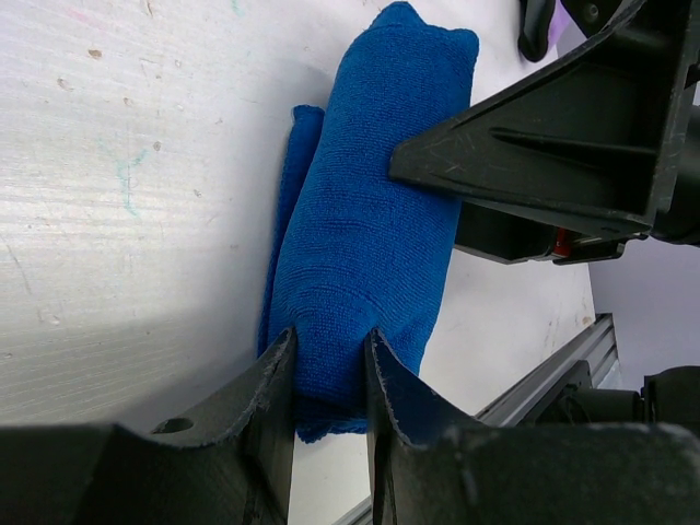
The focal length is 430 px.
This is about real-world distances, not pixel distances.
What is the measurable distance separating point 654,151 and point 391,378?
0.108m

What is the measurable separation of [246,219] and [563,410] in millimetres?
351

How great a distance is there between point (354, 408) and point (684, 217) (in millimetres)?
157

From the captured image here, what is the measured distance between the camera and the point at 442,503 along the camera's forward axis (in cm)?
4.4

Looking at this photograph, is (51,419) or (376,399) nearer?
(376,399)

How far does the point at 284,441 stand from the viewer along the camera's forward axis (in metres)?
0.105

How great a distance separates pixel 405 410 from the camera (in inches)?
3.15

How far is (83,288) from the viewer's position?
0.405 ft

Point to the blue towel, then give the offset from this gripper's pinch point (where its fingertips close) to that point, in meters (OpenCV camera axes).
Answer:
(361,230), offset (0.010, -0.036, -0.007)

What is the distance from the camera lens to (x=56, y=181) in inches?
4.76

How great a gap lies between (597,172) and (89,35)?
17.0 centimetres

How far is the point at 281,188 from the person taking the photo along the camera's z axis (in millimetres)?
182

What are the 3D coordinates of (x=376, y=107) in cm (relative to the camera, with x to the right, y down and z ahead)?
(0.7, -5.8, 15.6)

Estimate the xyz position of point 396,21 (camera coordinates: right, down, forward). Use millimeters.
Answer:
(16, -99, 171)

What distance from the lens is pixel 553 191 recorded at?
5.55 inches

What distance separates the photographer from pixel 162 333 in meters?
0.139

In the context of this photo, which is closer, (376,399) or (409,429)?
(409,429)

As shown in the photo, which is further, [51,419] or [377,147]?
[377,147]
